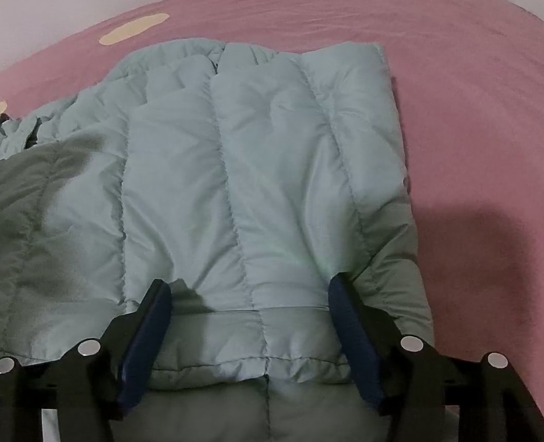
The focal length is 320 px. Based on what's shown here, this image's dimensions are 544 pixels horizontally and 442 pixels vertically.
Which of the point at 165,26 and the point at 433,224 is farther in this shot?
the point at 165,26

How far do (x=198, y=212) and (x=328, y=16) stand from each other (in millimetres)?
304

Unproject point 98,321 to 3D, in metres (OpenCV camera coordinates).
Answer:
(-0.063, 0.038, 0.098)

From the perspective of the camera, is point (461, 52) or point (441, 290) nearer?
point (441, 290)

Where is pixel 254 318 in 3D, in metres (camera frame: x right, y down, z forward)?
(-0.006, 0.033, 0.102)

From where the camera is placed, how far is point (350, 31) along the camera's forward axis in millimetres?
266

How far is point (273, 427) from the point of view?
0.271ft

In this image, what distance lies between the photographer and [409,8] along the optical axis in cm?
31.4

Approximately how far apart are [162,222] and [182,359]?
0.185 feet

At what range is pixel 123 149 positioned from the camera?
148 mm

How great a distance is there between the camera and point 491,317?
0.101 meters

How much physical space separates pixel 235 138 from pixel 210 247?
0.056 meters

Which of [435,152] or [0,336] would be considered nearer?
[0,336]

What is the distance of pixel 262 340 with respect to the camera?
96 mm

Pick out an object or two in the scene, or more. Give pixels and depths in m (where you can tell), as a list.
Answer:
- pale blue-green puffer jacket [246, 181]: 0.129 m
- pink bed sheet [527, 119]

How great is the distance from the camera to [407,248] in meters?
0.113

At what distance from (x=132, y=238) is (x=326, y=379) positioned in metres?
0.092

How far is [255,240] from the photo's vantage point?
117mm
